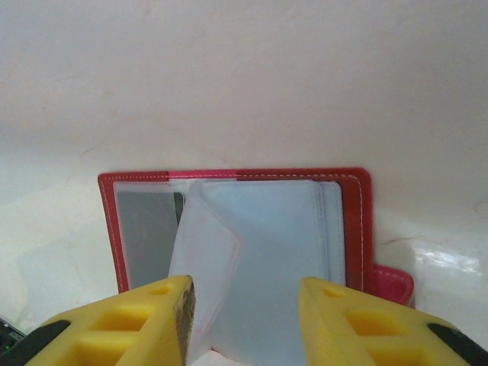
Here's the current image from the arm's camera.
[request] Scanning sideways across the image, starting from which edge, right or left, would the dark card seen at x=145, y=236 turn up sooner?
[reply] left
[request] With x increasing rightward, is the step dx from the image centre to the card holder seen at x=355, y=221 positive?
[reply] yes
